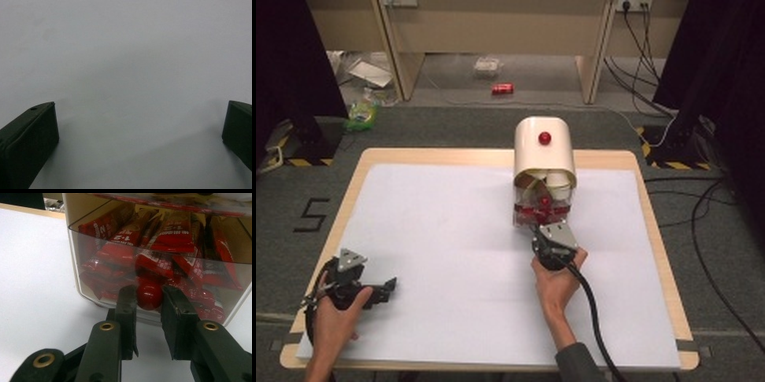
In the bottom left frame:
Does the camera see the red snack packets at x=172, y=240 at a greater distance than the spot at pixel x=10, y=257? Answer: no
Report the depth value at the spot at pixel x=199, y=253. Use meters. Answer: It's roughly 0.09 m from the lens.
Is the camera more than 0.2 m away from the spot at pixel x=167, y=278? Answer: no
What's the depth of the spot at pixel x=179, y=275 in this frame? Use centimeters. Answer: Somewhere near 9 cm.
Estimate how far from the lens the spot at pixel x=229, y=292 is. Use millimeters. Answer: Somewhere near 111 mm.
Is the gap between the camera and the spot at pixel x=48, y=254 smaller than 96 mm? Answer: no
